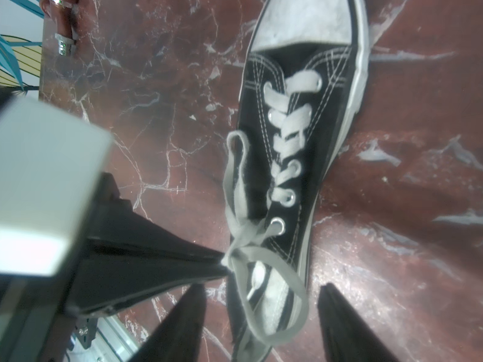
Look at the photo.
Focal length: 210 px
Q: How far in front of the tool tip does the scuffed white toe cap sit along the gripper's axis, ignoring sideways offset? [centimeters] Digits only.
A: 8.8
Q: How much do the fingers need to go left or right to get in line with the scuffed white toe cap? [centimeters] Digits only. Positive means left.
A: -2.2
Q: The scuffed white toe cap: does the gripper go up or down in its camera picture to point straight at it?
A: up
